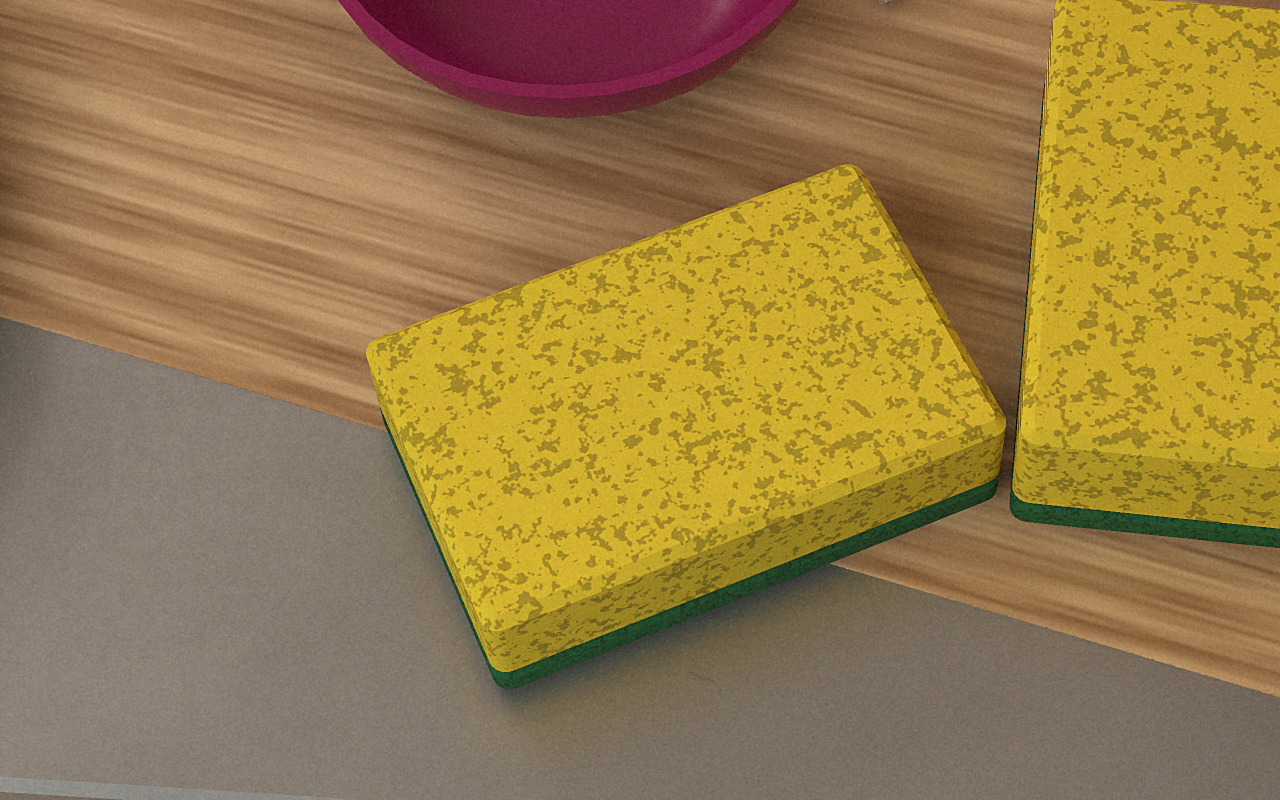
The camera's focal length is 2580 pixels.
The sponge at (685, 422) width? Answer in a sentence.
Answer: A grasp on the sponge at (685, 422) requires a jaw opening of about 0.066 m.
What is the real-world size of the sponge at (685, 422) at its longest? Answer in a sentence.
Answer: At its longest, the sponge at (685, 422) measures roughly 0.097 m.
